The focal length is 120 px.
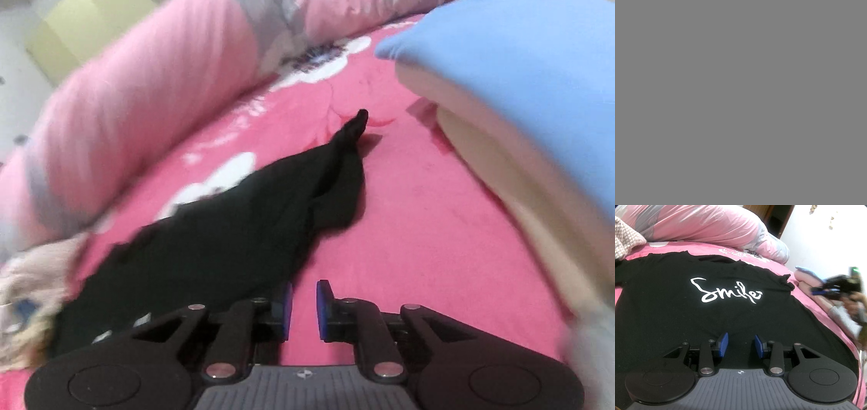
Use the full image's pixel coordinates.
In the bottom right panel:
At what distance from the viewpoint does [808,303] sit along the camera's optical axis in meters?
0.41

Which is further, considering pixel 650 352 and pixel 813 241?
pixel 813 241

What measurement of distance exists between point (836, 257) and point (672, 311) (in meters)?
1.63

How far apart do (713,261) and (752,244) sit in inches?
19.01

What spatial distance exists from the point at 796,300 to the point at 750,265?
0.21 metres

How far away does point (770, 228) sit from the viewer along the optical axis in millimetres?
1977

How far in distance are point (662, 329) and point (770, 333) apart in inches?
6.27

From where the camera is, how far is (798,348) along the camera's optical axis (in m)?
0.09

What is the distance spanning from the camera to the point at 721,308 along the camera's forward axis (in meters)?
0.20

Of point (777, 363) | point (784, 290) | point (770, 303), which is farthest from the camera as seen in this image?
point (784, 290)

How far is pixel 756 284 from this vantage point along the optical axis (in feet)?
1.05

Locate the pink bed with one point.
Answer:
[808,305]

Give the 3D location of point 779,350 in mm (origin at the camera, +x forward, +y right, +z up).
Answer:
(88, 30, -34)

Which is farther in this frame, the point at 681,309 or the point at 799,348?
the point at 681,309

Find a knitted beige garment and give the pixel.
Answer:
(624, 241)

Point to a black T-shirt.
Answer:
(693, 315)

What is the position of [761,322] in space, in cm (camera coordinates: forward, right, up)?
(20.4, 3.4, -2.5)

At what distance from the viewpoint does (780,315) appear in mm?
243

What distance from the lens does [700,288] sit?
219mm

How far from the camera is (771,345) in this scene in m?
0.10
